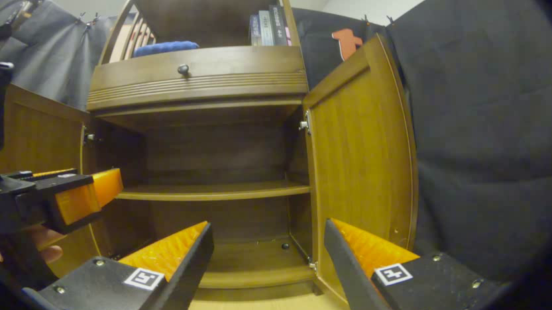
Query: Tell me how far into the scene the spot at pixel (198, 14) sits, measured from the camera. No need to be exact. Write numbers in words.
Result: Sixty-seven centimetres
Query: Determine the distance from the spot at pixel (398, 16) to the spot at pixel (198, 14). No need to be exact. Write numbers in words.
Result: One hundred thirty-three centimetres
Query: Say the depth of the spot at pixel (243, 42). No need to be exact. Write numbers in words.
Result: Eighty-two centimetres
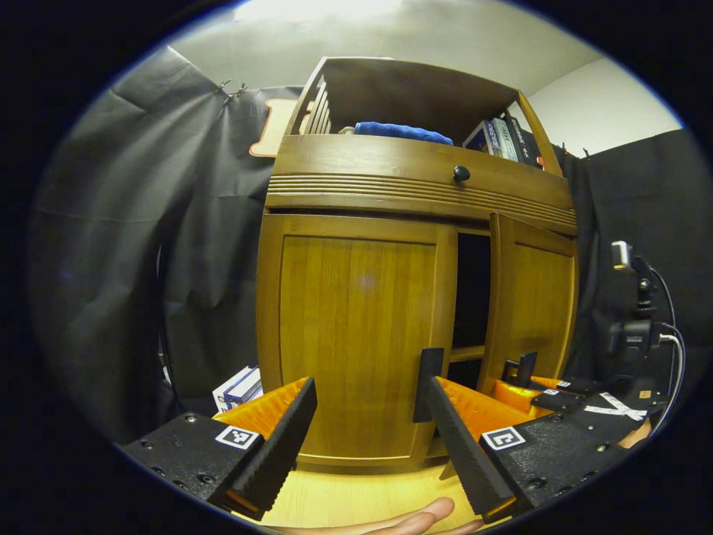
Query: Tell me how far into the scene the spot at pixel (335, 291) sits, measured from the camera. No need to be exact. Write numbers in words.
Result: Thirty centimetres
Query: Determine the distance from the spot at pixel (382, 345) to the spot at pixel (408, 246). No need to be exact. Write numbers in words.
Result: Fifteen centimetres
Query: Say the depth of the spot at pixel (314, 105). No need to be exact. Write numbers in words.
Result: Forty-six centimetres
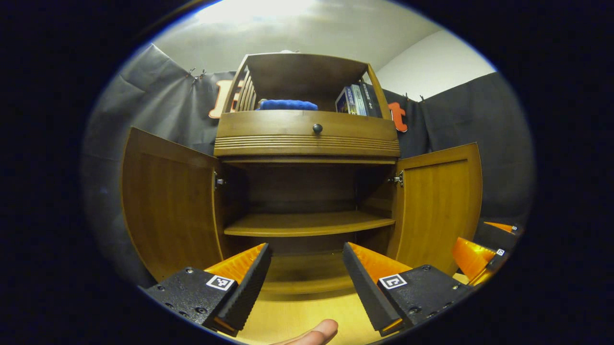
Query: Tell me how far into the scene the spot at pixel (369, 155) sits, measured from the camera. No need to be exact. Write numbers in words.
Result: Forty centimetres
Query: Determine the distance from the spot at pixel (312, 59) to the spot at pixel (412, 225). No need to be exact. Write numbers in words.
Result: Eighty-one centimetres
Query: Say the depth of the spot at pixel (308, 163). No need to be exact. Write numbers in words.
Result: Forty-one centimetres
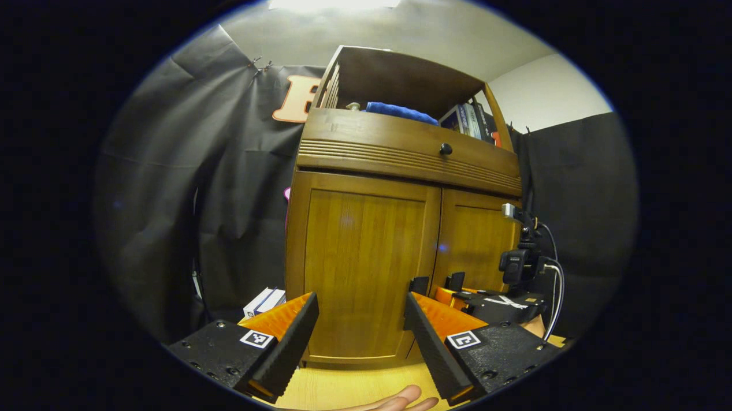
Query: Tell me how far into the scene the spot at pixel (307, 179) sits, measured from the camera. No need to be exact. Write numbers in words.
Result: Twenty-nine centimetres
Query: Determine the distance from the spot at pixel (435, 340) to the spot at pixel (422, 86). No need to be exact. Write numbers in words.
Result: Eighty-three centimetres
Query: Say the depth of the spot at pixel (268, 255). No need to be exact. Write numbers in words.
Result: Sixty-two centimetres
